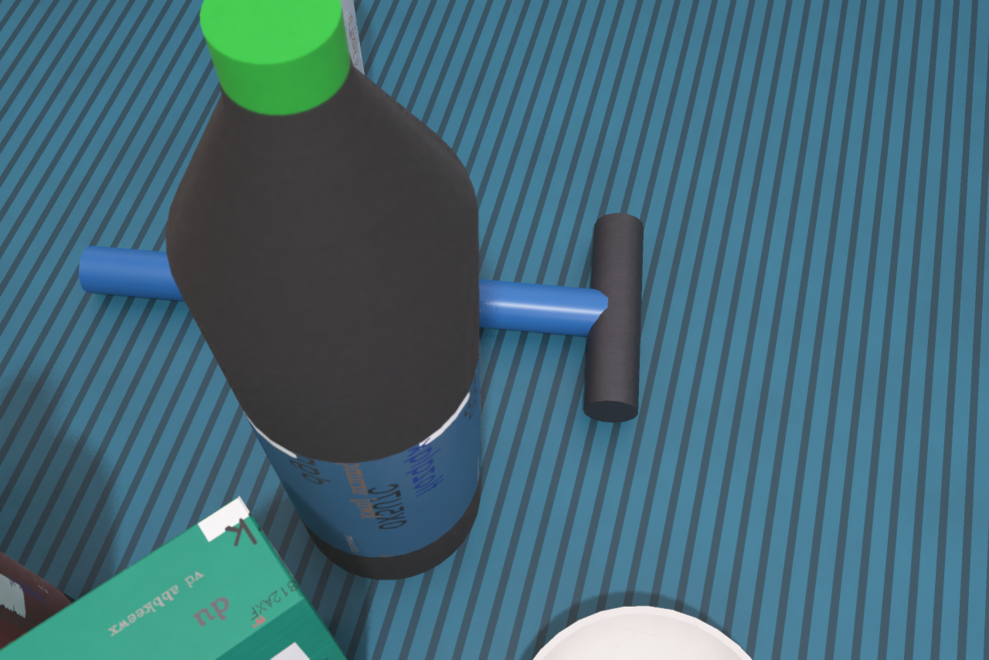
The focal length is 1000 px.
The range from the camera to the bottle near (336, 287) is 25.1 cm.
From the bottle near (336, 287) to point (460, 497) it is 18.7 cm.
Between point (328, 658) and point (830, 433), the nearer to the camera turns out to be point (328, 658).
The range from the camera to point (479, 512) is 48.3 cm.
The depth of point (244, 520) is 30.2 cm.
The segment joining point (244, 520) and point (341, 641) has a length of 17.3 cm.
